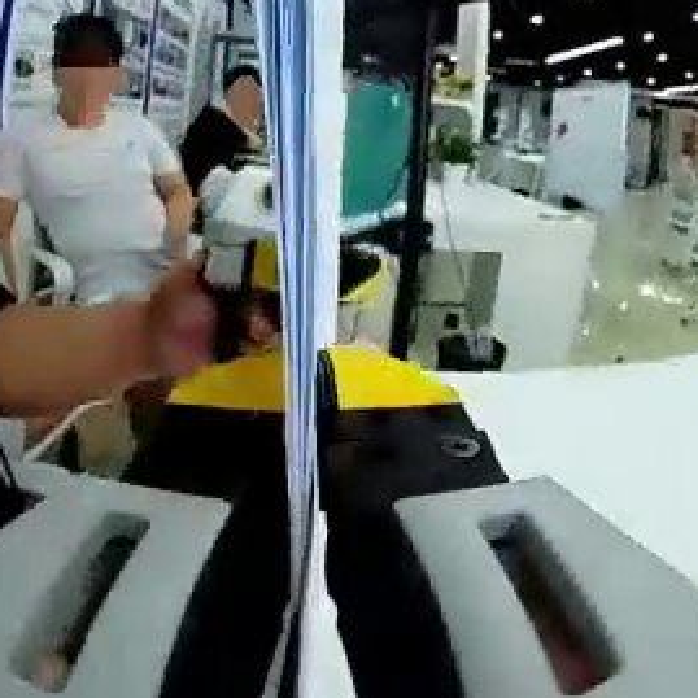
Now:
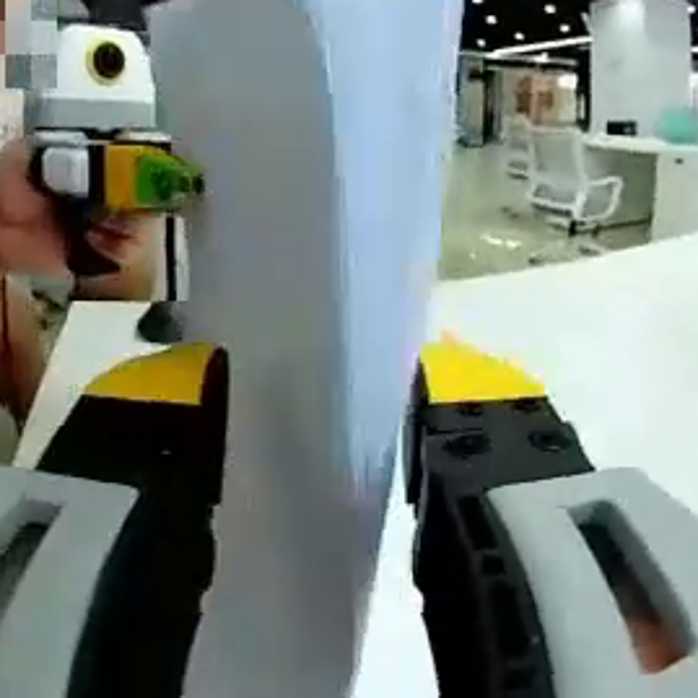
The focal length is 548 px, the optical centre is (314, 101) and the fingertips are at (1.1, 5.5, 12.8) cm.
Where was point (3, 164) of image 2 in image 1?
[176, 282]
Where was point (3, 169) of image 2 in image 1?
[176, 286]
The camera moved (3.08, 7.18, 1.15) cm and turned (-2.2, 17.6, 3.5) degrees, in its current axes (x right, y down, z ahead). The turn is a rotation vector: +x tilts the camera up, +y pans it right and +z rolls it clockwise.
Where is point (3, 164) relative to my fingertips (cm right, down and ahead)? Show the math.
Same point in image 1: (176, 282)
Lens distortion: large, but it mostly cancels out here
With the camera's turn undone = (176, 282) rotated by (2.2, -17.6, -3.5) degrees = (-8, 296)
Disparity in y = 296 - 164 = 132 px
Pixels from centre = 296 - 101 = 195 px
Depth = (focal length * move down - pixels from centre * move ahead) / disparity = (548 * 7.18 - 195 * 1.15) / 132 = (3934.64 - 224.25) / 132 = 3710.39 / 132 = 28.1 cm
Right of the camera ~ -18.1 cm
Down from the camera ~ 3.7 cm
From the fingertips = (right, down, depth) - fingertips = (-18.1, 3.7, 28.1) - (1.1, 5.5, 12.8) = (-19.2, -1.8, 15.3) cm
If I closed now, would that point be between the fingertips? no
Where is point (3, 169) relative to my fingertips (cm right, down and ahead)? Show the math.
Same point in image 1: (176, 286)
Lens distortion: large, but it mostly cancels out here
With the camera's turn undone = (176, 286) rotated by (2.2, -17.6, -3.5) degrees = (-8, 300)
Disparity in y = 300 - 169 = 131 px
Pixels from centre = 300 - 101 = 199 px
Depth = (focal length * move down - pixels from centre * move ahead) / disparity = (548 * 7.18 - 199 * 1.15) / 131 = (3934.64 - 228.85) / 131 = 3705.79 / 131 = 28.3 cm
Right of the camera ~ -18.3 cm
Down from the camera ~ 4.0 cm
From the fingertips = (right, down, depth) - fingertips = (-18.3, 4.0, 28.3) - (1.1, 5.5, 12.8) = (-19.4, -1.5, 15.5) cm
If I closed now, would that point be between the fingertips? no
